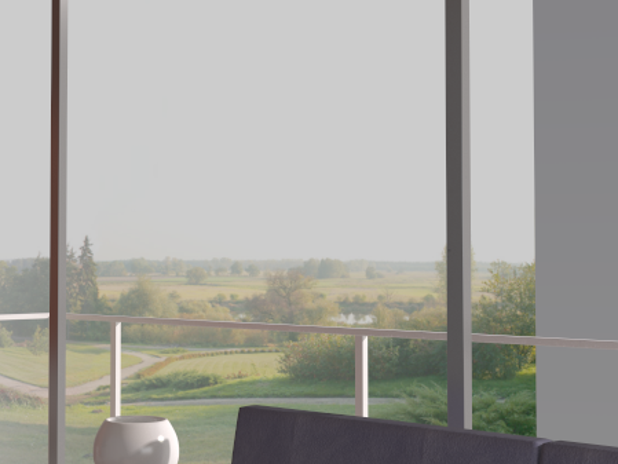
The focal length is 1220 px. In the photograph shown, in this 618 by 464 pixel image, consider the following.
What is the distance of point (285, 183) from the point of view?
875 inches

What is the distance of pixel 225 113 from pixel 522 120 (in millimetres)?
5524

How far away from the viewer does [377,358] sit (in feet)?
73.6

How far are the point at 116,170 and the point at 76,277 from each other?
2054 mm

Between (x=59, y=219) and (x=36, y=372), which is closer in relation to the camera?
(x=59, y=219)

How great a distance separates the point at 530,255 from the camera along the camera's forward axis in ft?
75.3

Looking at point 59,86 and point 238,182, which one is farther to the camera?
point 238,182

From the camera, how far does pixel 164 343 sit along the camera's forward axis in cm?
2179

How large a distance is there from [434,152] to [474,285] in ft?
8.38

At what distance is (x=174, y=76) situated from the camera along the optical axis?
21.9 meters

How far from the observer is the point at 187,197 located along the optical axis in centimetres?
2193

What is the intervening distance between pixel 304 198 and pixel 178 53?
3.51 meters

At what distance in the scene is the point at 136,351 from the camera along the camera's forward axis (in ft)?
71.2

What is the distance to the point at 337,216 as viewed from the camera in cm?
2237

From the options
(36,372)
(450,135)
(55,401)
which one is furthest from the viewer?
(36,372)

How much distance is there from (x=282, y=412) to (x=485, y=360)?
20164 millimetres

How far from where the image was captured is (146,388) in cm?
2172

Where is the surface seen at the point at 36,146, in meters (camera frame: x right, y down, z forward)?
(-4.87, -1.53, 21.50)

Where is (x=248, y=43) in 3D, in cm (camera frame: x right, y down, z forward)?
(-111, -344, 2218)

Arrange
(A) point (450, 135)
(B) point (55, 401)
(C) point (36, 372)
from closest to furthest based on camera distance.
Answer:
1. (A) point (450, 135)
2. (B) point (55, 401)
3. (C) point (36, 372)

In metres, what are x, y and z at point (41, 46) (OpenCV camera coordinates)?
(-4.79, -3.34, 21.57)

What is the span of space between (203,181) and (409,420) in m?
5.75

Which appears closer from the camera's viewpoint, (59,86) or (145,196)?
(59,86)
